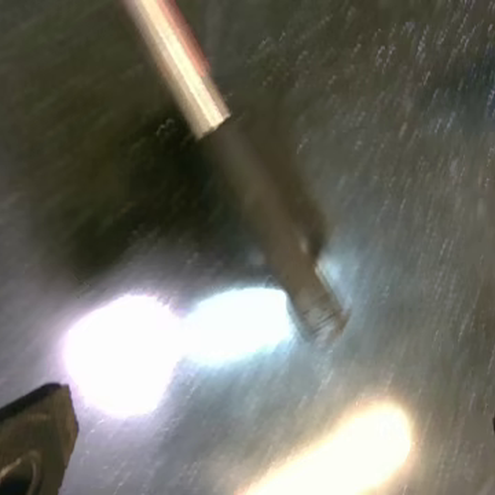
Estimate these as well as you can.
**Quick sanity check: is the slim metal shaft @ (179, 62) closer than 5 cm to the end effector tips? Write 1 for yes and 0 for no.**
0

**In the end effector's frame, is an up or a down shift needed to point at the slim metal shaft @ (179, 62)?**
up

